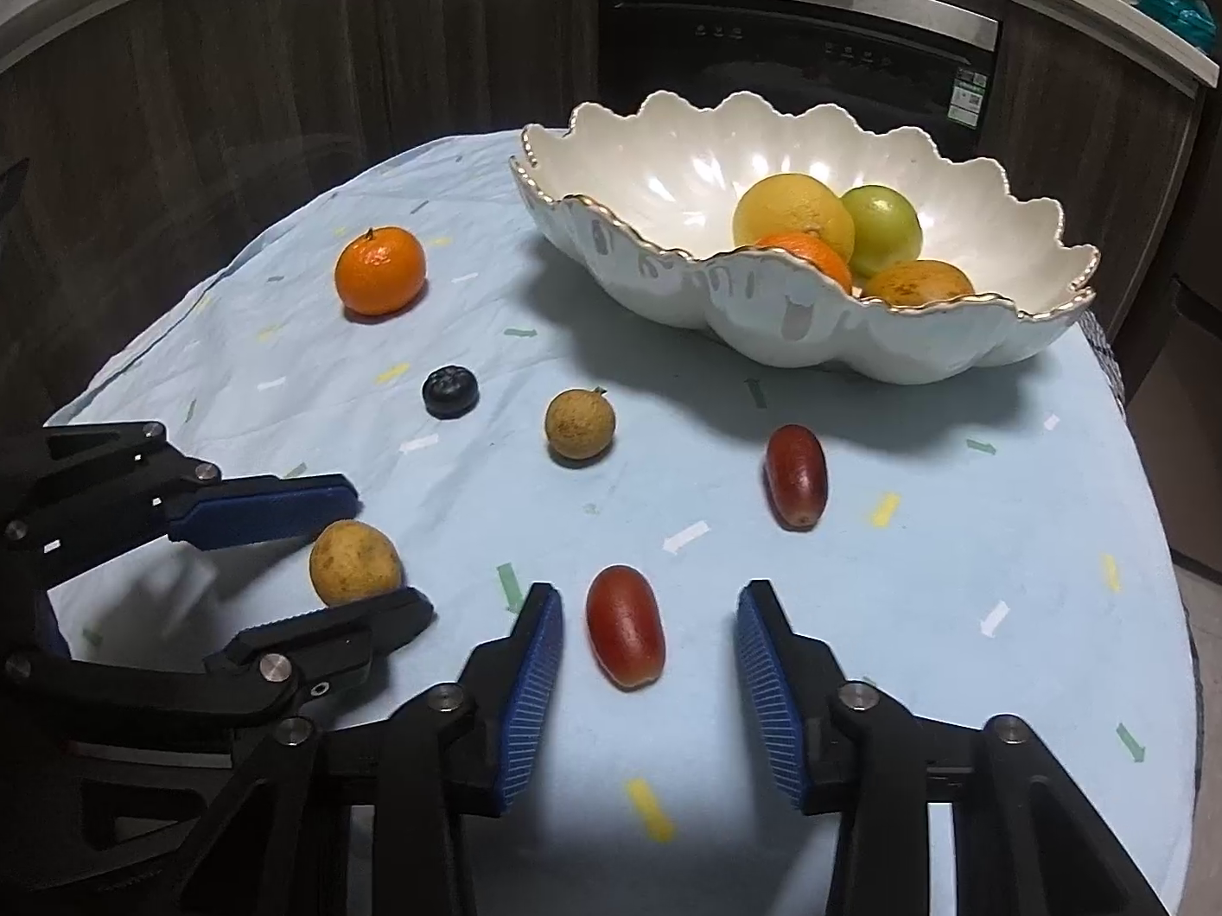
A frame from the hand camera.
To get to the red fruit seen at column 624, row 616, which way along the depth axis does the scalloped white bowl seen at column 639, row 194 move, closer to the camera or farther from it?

Closer.

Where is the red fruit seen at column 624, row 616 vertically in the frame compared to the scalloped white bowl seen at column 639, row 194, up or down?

Down.

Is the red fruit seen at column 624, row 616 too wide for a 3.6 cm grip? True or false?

False.

